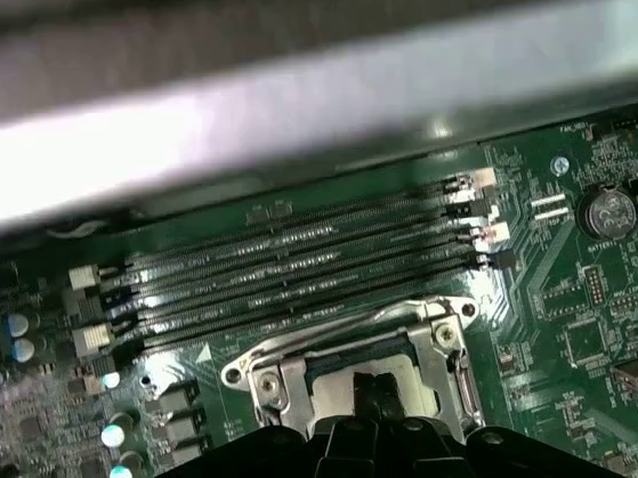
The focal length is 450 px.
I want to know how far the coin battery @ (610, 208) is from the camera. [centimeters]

18.0

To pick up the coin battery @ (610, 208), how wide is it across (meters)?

0.023

